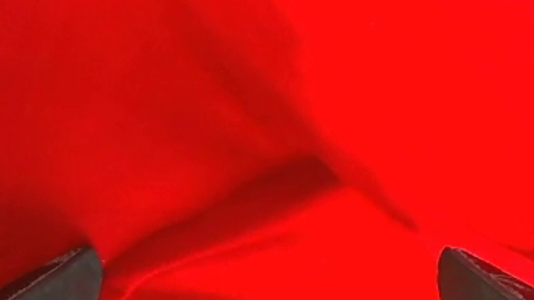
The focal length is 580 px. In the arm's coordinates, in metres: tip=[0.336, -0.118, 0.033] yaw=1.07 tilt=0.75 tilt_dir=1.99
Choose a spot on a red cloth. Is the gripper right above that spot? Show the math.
Red cloth: pixel (272, 67)
Where the gripper would land: (236, 241)
Error right in the image ~ 0.010 m
Error up in the image ~ 0.048 m
Image right, in the arm's axes = (cos(yaw), sin(yaw)) = (cos(1.07), sin(1.07)) = (0.480, 0.877)
Image up, in the arm's axes = (-sin(yaw), cos(yaw)) = (-0.877, 0.480)
Move = error right * image right + error up * image up = 0.010 * (0.480, 0.877) + 0.048 * (-0.877, 0.480) = (-0.037, 0.032) m
Target = tip + move = (0.336, -0.118) + (-0.037, 0.032) = (0.299, -0.086) m
Length of the move = sqrt((-0.037)**2 + 0.032**2) = 0.049 m
Lined up (within 0.02 m)? 0.049 >= 0.02, so no
